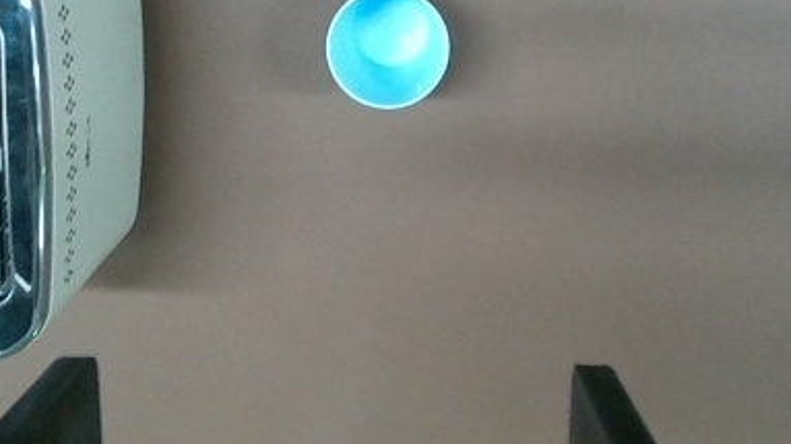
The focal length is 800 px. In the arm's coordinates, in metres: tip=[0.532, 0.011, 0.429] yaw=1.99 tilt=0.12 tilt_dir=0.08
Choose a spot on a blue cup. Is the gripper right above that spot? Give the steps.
Blue cup: at (387, 40)
Going straight down, the gripper lands at: (394, 80)
Error right in the image ≈ -0.005 m
Error up in the image ≈ 0.025 m
Image right, in the arm's axes = (cos(yaw), sin(yaw)) = (cos(1.99), sin(1.99)) = (-0.407, 0.913)
Image up, in the arm's axes = (-sin(yaw), cos(yaw)) = (-0.913, -0.407)
Move = error right × image right + error up × image up = -0.005 × (-0.407, 0.913) + 0.025 × (-0.913, -0.407) = (-0.021, -0.015) m
Target = tip + move = (0.532, 0.011) + (-0.021, -0.015) = (0.511, -0.004) m
Distance to move = √((-0.021)² + (-0.015)²) = 0.026 m
Lined up (within 0.02 m)? 0.026 ≥ 0.02, so no
